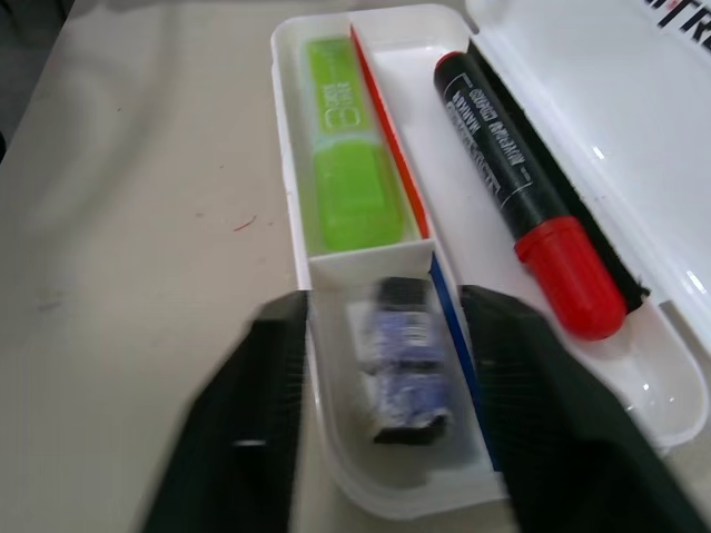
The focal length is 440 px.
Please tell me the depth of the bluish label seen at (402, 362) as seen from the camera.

10.6 cm

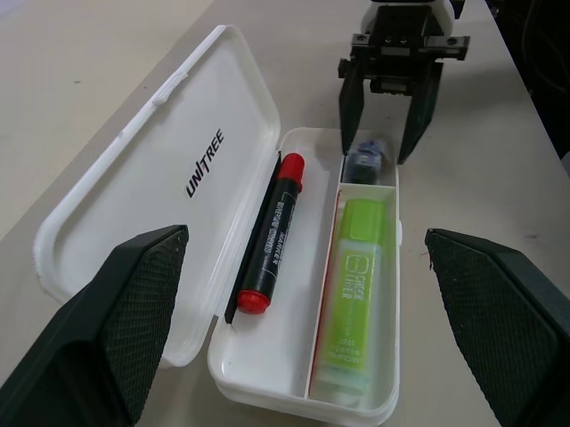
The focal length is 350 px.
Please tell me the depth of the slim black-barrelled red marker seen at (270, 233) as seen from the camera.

19.8 cm

